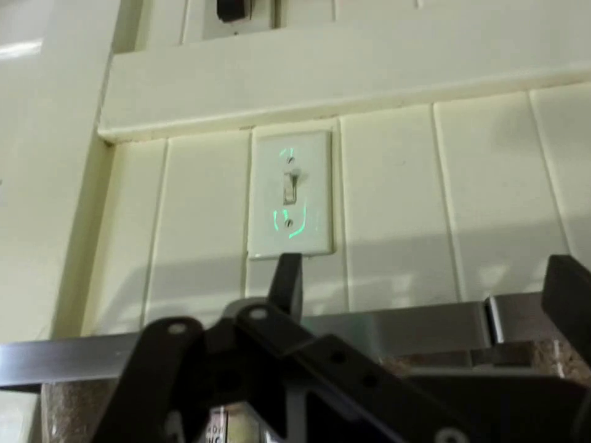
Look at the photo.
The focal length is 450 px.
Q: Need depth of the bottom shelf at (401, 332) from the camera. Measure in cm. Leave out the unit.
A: 23.8
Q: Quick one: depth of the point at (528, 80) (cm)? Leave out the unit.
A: 36.5
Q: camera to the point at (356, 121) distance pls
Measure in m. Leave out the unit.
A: 0.400
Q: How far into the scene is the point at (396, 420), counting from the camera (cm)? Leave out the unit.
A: 7.2
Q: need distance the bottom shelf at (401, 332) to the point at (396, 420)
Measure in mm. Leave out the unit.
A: 173
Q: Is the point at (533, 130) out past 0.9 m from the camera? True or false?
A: false
